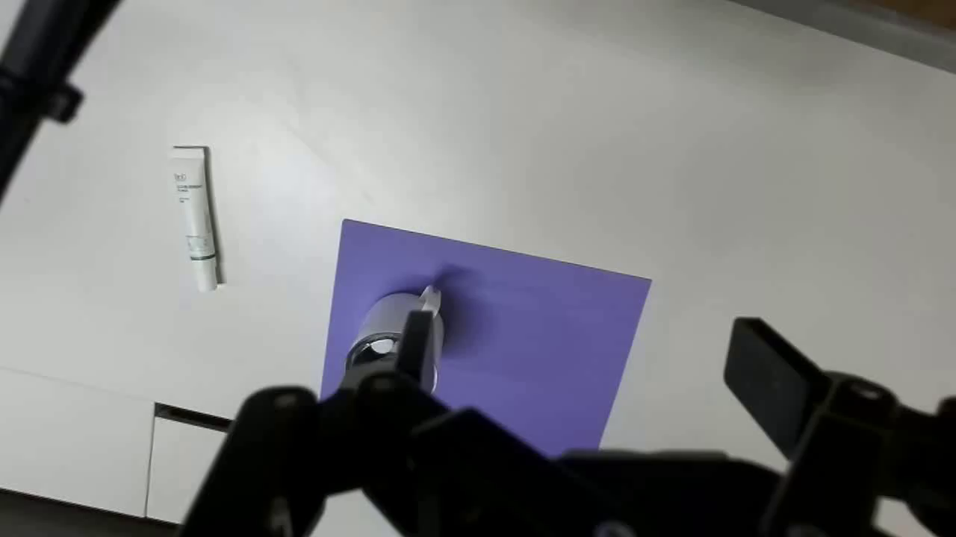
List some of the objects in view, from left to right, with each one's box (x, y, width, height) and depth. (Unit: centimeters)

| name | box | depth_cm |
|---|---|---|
| white cosmetic tube | [170, 147, 48, 145] | 52.4 |
| purple square mat | [321, 220, 330, 236] | 59.8 |

